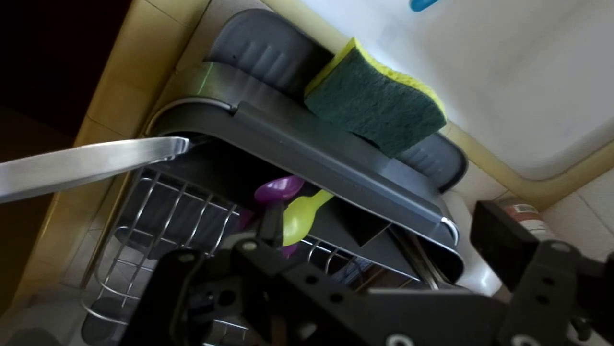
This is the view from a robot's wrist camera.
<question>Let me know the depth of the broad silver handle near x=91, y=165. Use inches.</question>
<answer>8.0in.</answer>
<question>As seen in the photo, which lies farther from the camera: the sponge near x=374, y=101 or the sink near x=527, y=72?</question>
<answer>The sink.</answer>
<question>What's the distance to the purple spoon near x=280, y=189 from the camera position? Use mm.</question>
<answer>253mm.</answer>
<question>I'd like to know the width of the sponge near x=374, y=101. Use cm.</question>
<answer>6.9cm.</answer>
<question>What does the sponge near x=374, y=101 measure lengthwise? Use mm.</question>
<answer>116mm.</answer>
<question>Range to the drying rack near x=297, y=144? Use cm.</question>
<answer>27.6cm.</answer>
